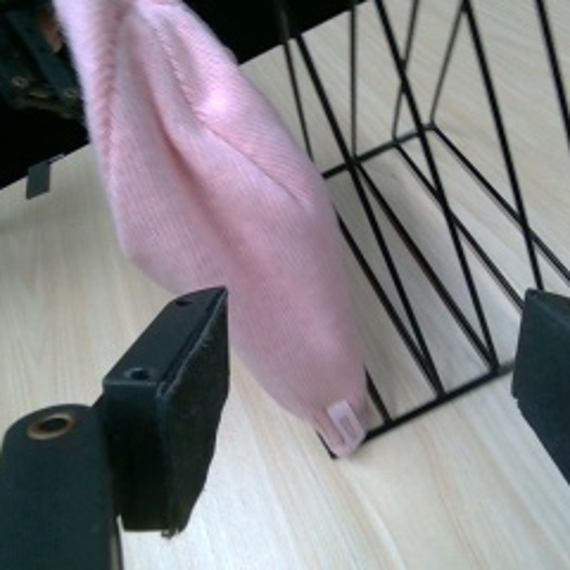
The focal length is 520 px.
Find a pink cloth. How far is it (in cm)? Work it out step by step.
Pixel: (217, 191)
Edge pixels: (143, 268), (304, 155)
Size in pixels = √((304 − 143)² + (268 − 155)²) = 197 px
Physical size ≈ 6.4 cm
Distance from the camera = focal length × physical size / size in pixels = 520 × 6.4 / 197 = 16.9 cm
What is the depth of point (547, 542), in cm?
22.2
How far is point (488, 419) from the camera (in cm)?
25.7
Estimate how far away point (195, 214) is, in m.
0.164
